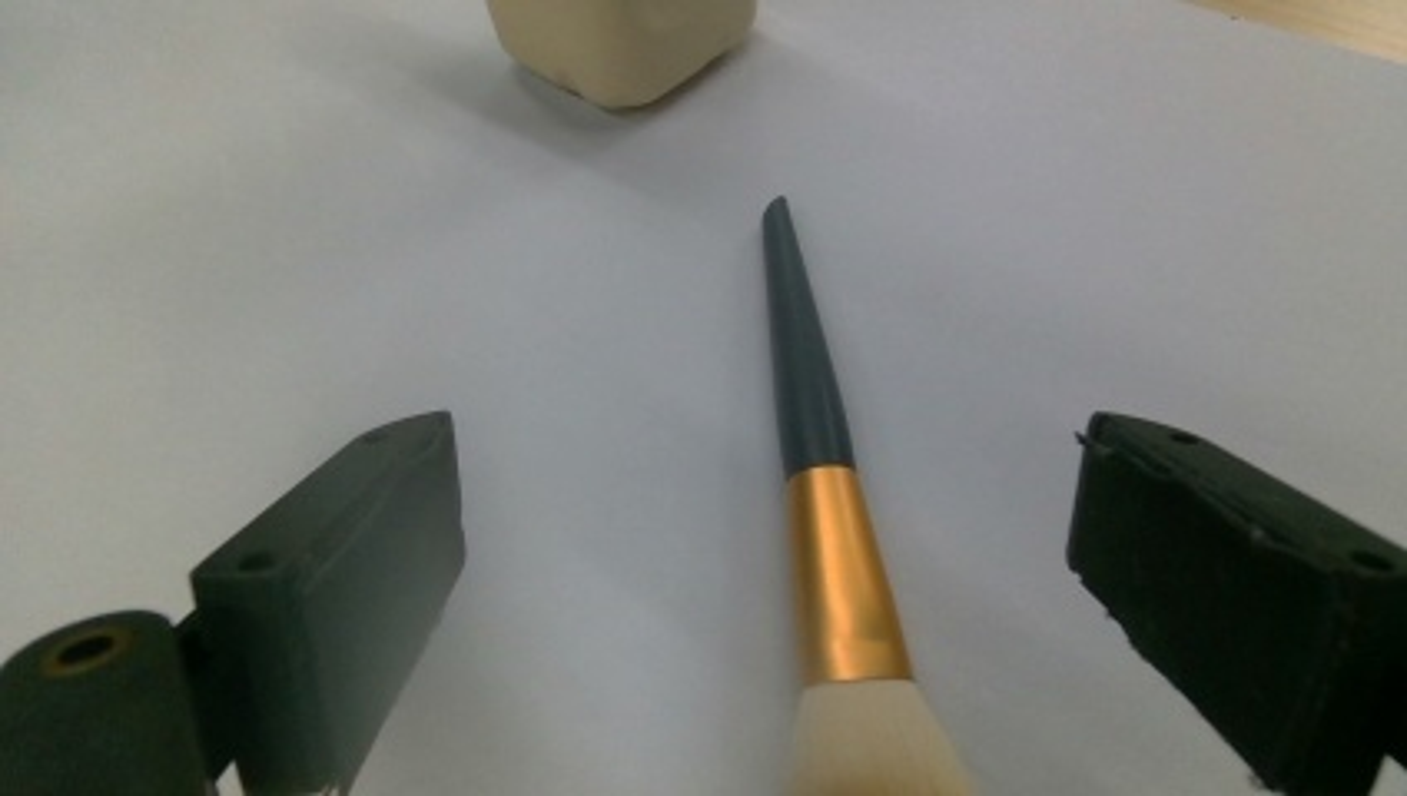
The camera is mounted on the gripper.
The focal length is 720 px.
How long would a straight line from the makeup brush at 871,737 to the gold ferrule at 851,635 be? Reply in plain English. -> The distance from the makeup brush at 871,737 to the gold ferrule at 851,635 is 0.021 m.
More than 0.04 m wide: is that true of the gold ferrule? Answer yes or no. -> no
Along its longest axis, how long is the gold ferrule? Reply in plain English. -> Tip to tip, the gold ferrule measures about 0.044 m.
